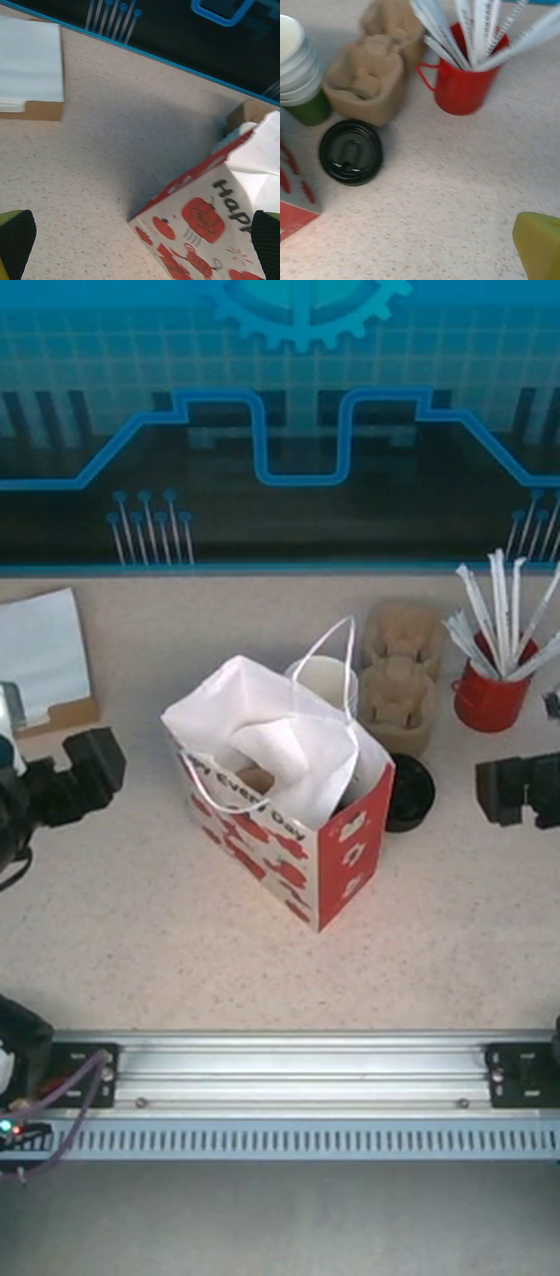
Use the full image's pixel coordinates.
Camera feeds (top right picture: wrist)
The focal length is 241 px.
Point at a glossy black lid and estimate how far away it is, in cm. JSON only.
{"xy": [351, 152], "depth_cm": 34.9}
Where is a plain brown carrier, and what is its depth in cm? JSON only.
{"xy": [368, 78], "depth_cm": 37.6}
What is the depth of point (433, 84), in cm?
43.5
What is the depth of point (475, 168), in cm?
36.9
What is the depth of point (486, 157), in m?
0.375
